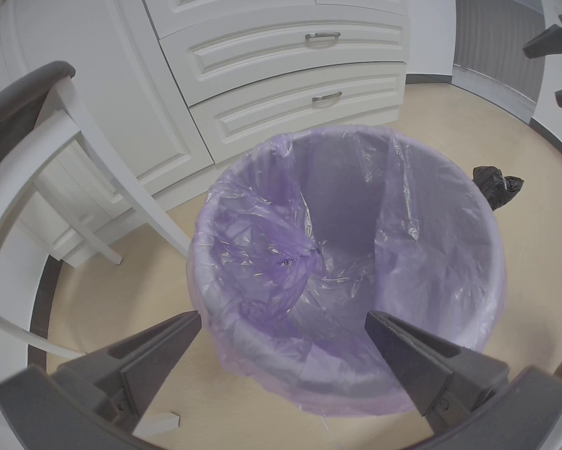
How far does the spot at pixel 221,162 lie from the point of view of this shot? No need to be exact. The spot at pixel 221,162 sits about 53 centimetres away.
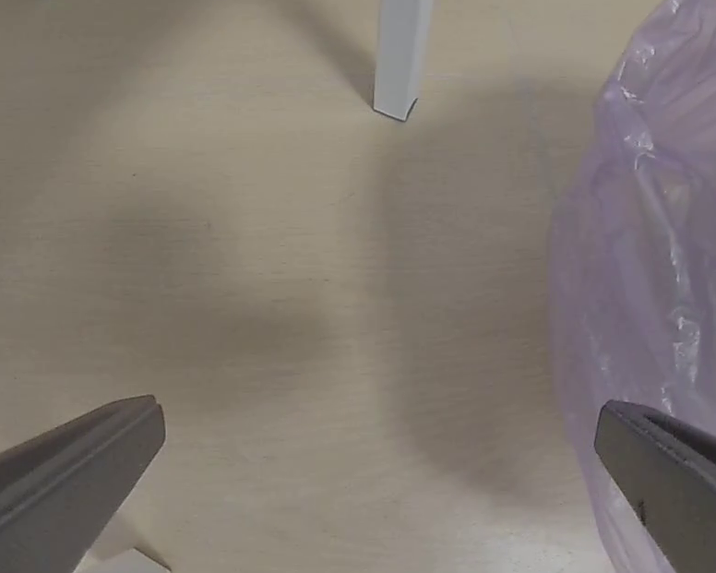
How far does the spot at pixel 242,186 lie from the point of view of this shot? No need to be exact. The spot at pixel 242,186 sits about 30 centimetres away.
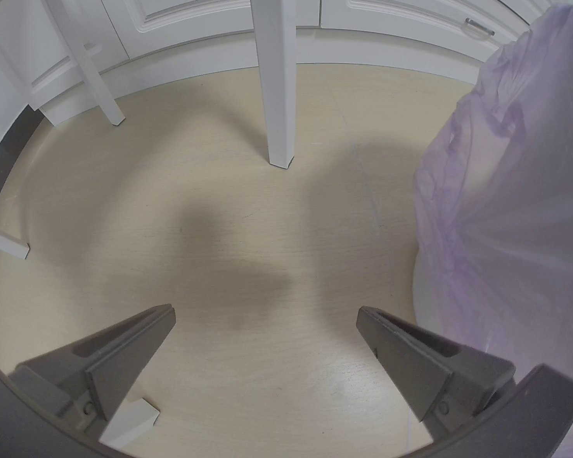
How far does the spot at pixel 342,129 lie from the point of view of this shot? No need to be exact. The spot at pixel 342,129 sits about 28 centimetres away.
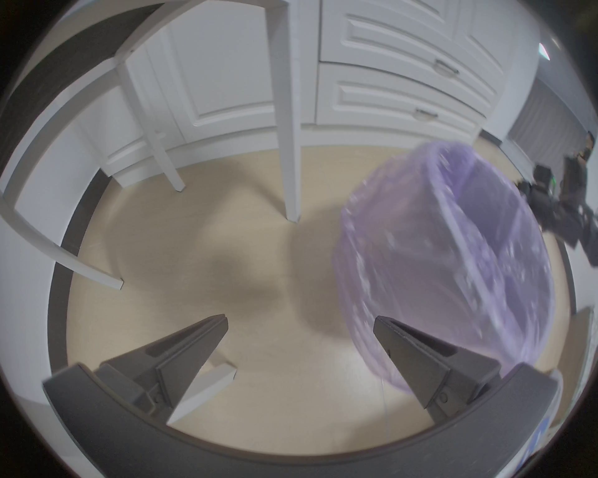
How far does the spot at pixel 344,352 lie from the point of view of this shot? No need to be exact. The spot at pixel 344,352 sits about 24 centimetres away.
